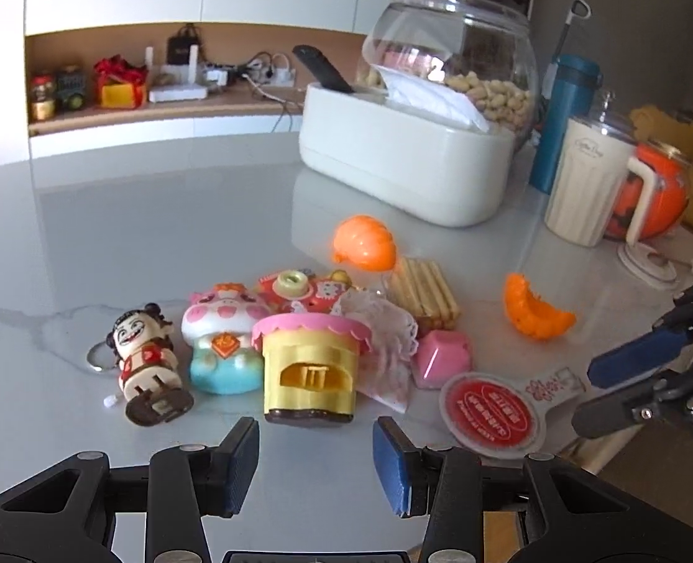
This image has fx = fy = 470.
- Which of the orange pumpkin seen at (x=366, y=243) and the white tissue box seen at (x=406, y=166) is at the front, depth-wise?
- The orange pumpkin.
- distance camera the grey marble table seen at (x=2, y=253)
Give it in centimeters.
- 29.7 cm.
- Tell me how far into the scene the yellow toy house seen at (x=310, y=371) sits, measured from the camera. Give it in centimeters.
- 20.0 cm.
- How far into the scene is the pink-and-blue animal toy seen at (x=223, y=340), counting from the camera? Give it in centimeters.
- 21.7 cm.
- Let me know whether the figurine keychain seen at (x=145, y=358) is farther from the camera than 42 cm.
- No.
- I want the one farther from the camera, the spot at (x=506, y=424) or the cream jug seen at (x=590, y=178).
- The cream jug seen at (x=590, y=178).
